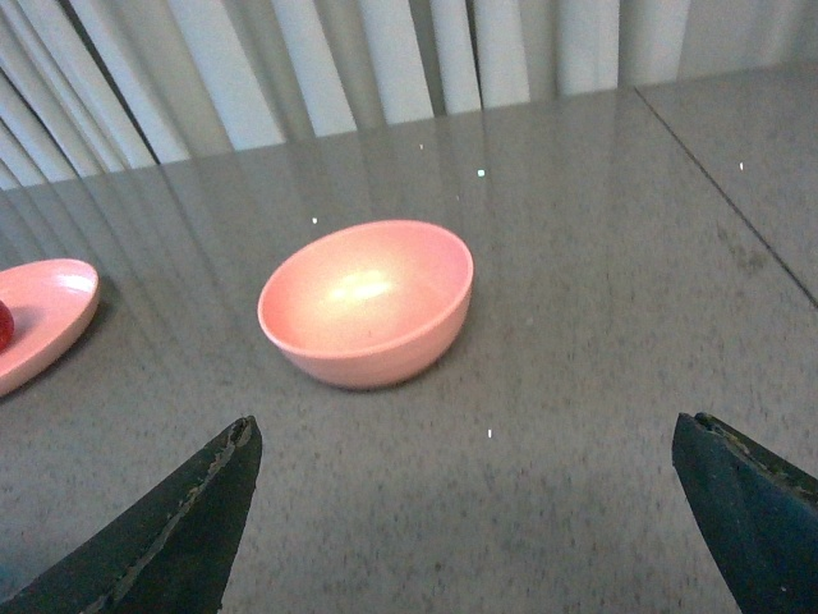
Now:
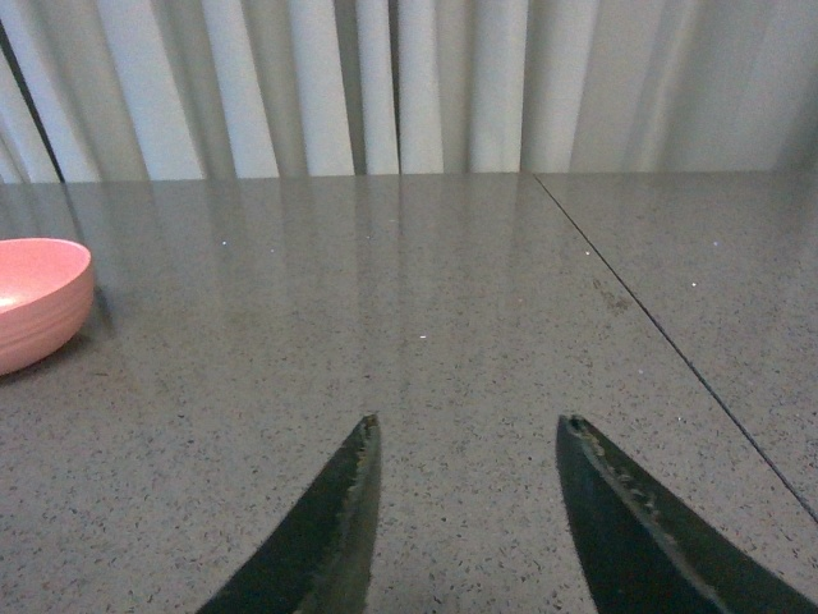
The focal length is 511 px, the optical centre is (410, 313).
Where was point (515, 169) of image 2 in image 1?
[613, 85]
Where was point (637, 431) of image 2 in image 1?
[784, 432]
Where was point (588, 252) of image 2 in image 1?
[710, 192]
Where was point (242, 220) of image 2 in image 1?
[328, 190]
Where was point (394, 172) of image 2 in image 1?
[476, 108]
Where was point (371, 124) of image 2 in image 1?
[447, 59]
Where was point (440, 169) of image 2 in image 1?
[526, 97]
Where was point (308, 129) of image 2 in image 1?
[381, 75]
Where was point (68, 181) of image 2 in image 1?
[163, 162]
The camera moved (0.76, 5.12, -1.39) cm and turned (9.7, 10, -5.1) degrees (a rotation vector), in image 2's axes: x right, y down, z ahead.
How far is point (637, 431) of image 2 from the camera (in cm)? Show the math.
Match in image 1: (784, 432)
Lens distortion: small
Corrected for the turn = (784, 432) rotated by (-9.7, -10, 5.1) degrees = (663, 538)
Parallax in y = 538 − 431 = 107 px
Pixels from centre = 538 − 313 = 225 px
Depth = (focal length × move down − pixels from centre × move ahead) / parallax = (511 × 5.12 − 225 × (-1.39)) / 107 = (2616.32 − (-312.75)) / 107 = 2929.07 / 107 = 27.4 cm
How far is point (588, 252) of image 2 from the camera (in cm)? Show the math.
Match in image 1: (710, 192)
Lens distortion: small
Corrected for the turn = (710, 192) rotated by (-9.7, -10, 5.1) degrees = (600, 307)
Parallax in y = 307 − 252 = 55 px
Pixels from centre = 307 − 313 = -6 px
Depth = (focal length × move down − pixels from centre × move ahead) / parallax = (511 × 5.12 − (-6) × (-1.39)) / 55 = (2616.32 − 8.34) / 55 = 2607.98 / 55 = 47.4 cm
